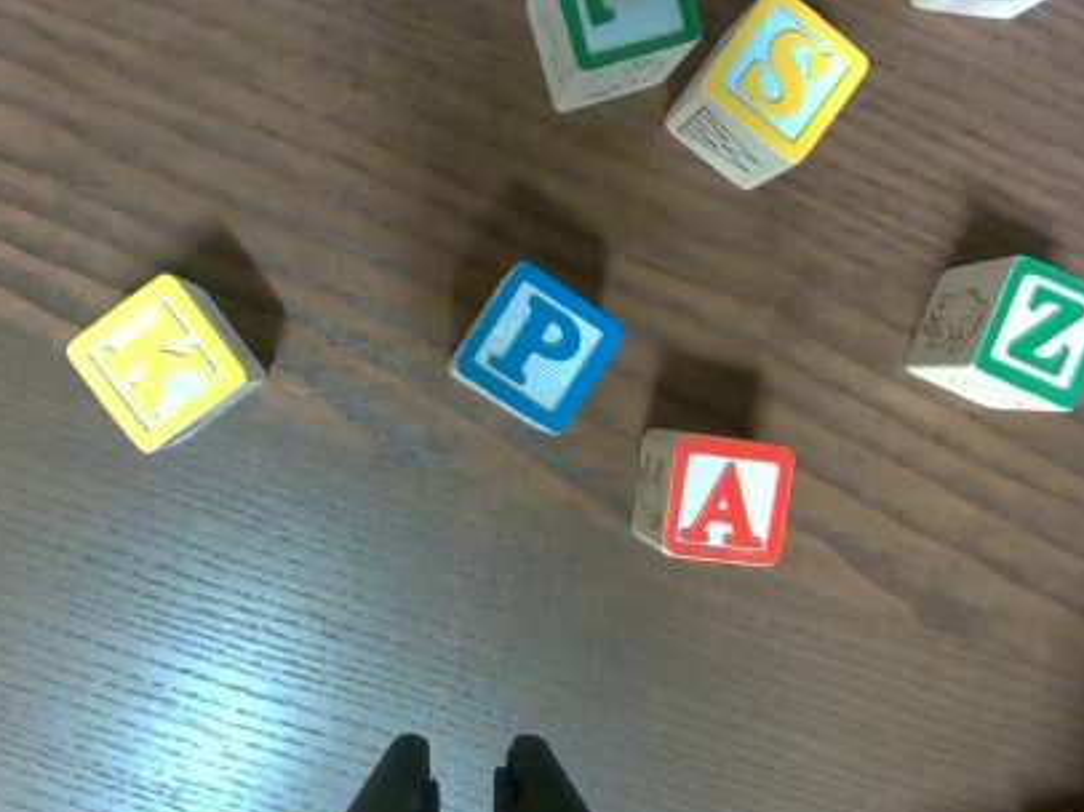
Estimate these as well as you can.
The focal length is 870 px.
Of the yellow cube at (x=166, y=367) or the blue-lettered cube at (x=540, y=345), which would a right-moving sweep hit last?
The blue-lettered cube.
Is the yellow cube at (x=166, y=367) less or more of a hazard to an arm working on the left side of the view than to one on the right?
More.
